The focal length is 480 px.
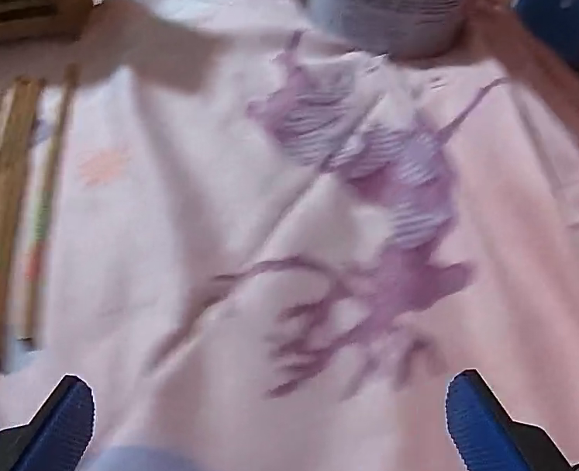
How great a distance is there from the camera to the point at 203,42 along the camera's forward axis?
1.041ft

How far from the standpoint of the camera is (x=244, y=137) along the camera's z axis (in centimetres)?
26.7

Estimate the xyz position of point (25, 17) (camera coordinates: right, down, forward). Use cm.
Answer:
(-20.1, -17.0, 29.9)

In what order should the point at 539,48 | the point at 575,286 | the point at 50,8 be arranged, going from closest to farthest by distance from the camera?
the point at 575,286
the point at 50,8
the point at 539,48

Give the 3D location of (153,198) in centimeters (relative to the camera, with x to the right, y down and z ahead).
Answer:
(-7.0, -1.9, 23.9)

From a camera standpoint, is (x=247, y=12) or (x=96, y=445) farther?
(x=247, y=12)

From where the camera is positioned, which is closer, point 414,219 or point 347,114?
point 414,219

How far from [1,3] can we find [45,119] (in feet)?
0.397

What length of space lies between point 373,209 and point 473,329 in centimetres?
8.0

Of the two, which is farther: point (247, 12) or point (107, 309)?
point (247, 12)

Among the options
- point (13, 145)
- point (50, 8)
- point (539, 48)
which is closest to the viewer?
point (13, 145)

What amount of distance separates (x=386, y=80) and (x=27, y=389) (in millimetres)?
275

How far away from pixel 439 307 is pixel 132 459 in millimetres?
147

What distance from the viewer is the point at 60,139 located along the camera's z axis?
262mm

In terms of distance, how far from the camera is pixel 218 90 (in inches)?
11.36

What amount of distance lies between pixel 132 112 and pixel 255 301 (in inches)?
5.68

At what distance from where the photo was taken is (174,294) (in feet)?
0.688

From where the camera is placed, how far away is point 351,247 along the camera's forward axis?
0.751 ft

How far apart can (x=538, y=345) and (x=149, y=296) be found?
176 mm

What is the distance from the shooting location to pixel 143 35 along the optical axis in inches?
12.62

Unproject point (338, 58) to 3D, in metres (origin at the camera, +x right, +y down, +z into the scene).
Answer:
(0.034, -0.122, 0.313)

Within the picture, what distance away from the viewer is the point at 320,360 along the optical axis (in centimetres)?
19.7

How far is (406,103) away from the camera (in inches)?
11.13
